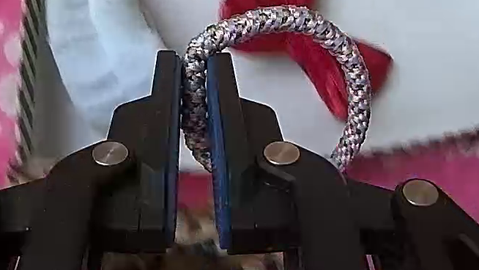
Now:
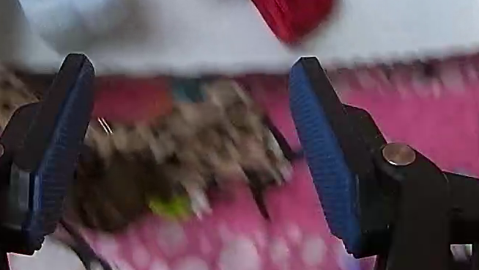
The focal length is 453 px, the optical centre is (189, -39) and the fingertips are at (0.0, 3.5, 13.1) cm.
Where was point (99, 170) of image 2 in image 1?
[160, 264]
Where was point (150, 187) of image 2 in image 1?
out of view
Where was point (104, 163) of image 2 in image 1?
[167, 259]
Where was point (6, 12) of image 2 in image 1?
[51, 94]
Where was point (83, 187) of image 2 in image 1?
out of view
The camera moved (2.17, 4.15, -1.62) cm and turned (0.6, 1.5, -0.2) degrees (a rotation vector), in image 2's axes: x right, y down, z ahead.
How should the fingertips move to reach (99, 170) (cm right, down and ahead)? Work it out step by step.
In image 1: (160, 264)
Lens distortion: too large to triangulate
Depth by eye ~ 17.1 cm
Right of the camera ~ -3.7 cm
Down from the camera ~ 8.7 cm
Offset = (right, down, depth) - fingertips = (-3.7, 8.7, 17.1) - (0.0, 3.5, 13.1) = (-3.7, 5.2, 4.0) cm
Is that point where the fingertips would close? no
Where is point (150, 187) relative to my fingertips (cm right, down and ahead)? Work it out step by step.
In image 1: out of view, so can't triangulate
Depth by eye ~ 19.2 cm
Right of the camera ~ -1.8 cm
Down from the camera ~ 10.5 cm
Offset = (right, down, depth) - fingertips = (-1.8, 10.5, 19.2) - (0.0, 3.5, 13.1) = (-1.8, 7.0, 6.1) cm
Is that point where the fingertips would close? no
